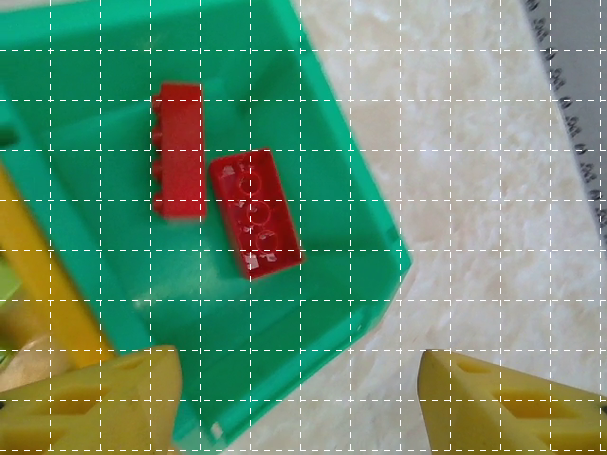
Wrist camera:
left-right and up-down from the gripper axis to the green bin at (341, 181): 19 mm to the right, 18 mm up
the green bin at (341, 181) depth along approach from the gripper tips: 93 mm
